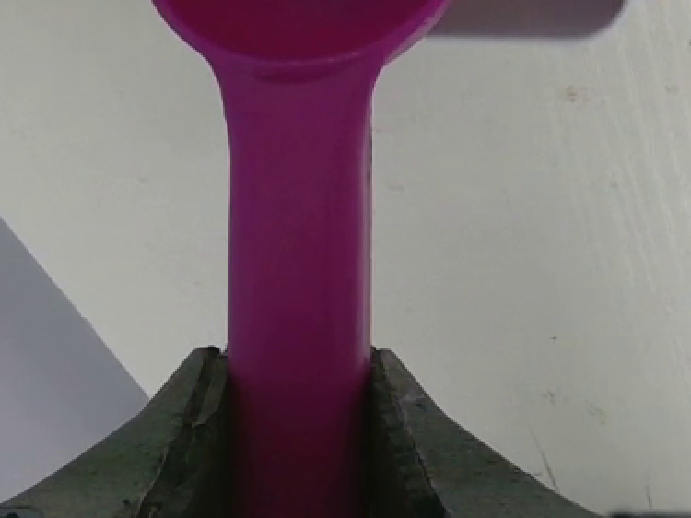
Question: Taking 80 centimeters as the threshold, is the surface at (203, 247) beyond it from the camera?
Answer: no

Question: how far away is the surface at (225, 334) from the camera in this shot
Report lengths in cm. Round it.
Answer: roughly 38 centimeters

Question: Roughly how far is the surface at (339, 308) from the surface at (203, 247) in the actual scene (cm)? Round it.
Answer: roughly 22 centimeters

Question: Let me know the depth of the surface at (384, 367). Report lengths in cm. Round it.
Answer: roughly 13 centimeters

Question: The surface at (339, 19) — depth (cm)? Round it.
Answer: roughly 12 centimeters

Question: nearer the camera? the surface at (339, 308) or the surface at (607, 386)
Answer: the surface at (339, 308)

